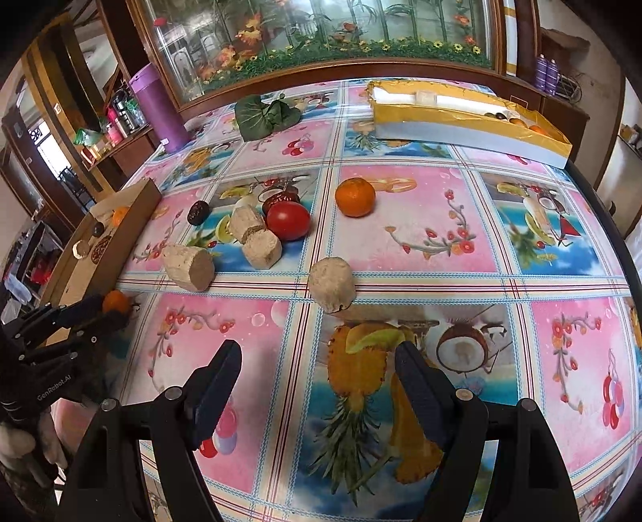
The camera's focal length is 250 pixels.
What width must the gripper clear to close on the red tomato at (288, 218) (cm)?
Just about 3.3 cm.
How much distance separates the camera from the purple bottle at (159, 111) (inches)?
13.4 in from the camera.
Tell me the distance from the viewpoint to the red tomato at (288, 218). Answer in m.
Roughly 0.173 m from the viewpoint.
